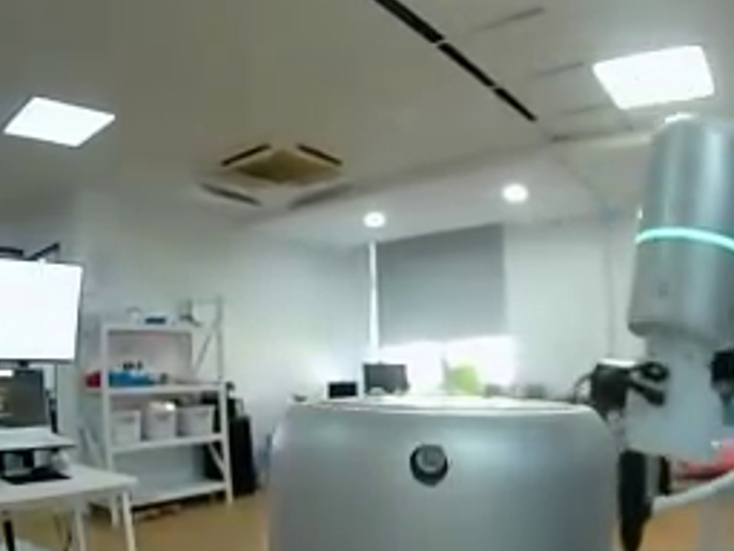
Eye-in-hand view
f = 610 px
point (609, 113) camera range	140.6 in.
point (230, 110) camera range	139.5 in.
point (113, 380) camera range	165.2 in.
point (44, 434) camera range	74.7 in.
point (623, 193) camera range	184.1 in.
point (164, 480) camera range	177.5 in.
